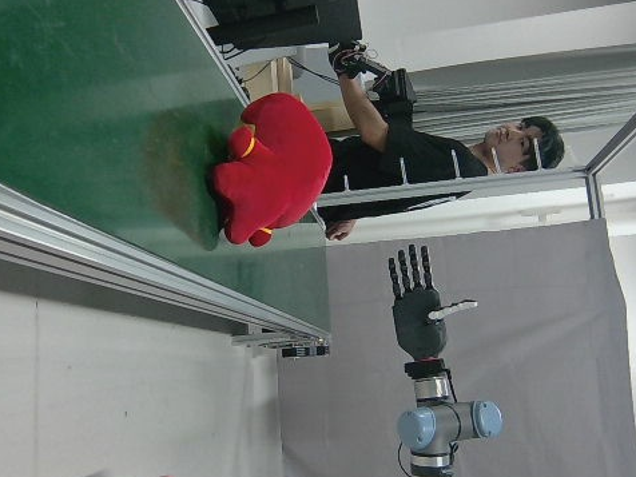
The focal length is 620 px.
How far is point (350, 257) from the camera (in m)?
1.789
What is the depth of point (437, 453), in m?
1.200
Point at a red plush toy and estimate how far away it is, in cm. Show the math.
Position in the image: (273, 181)
Edge pixels: (235, 244), (304, 105)
Apparent size = √((304 − 235)² + (244 − 105)²) = 155 px
True size ≈ 17.6 cm
Depth = focal length × true size ÷ apparent size = 620 × 17.6 ÷ 155 = 70.4 cm
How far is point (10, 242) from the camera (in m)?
0.311
